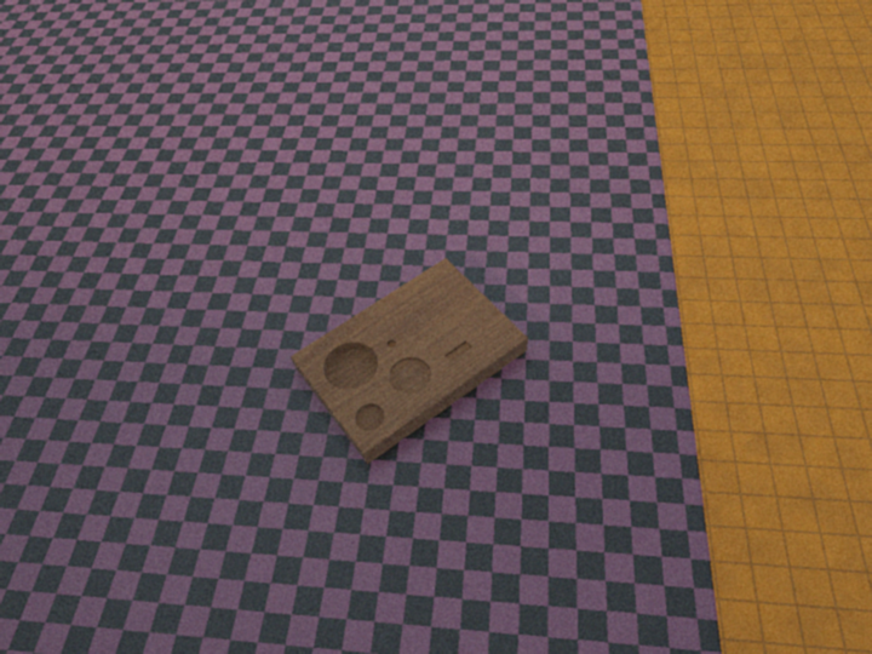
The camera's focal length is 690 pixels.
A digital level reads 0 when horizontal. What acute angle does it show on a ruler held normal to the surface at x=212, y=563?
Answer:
90 degrees
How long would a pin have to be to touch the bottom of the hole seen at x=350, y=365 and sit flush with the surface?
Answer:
1.0 centimeters
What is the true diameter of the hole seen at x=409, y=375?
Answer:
2.8 centimeters
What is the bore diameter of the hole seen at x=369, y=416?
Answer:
1.9 centimeters
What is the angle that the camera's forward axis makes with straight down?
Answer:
34 degrees
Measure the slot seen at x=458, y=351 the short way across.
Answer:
0.7 centimeters
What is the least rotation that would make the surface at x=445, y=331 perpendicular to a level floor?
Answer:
90 degrees
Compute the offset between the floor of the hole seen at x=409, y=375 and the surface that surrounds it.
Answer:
0.4 centimeters
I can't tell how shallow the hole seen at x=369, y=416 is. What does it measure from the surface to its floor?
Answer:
0.5 centimeters
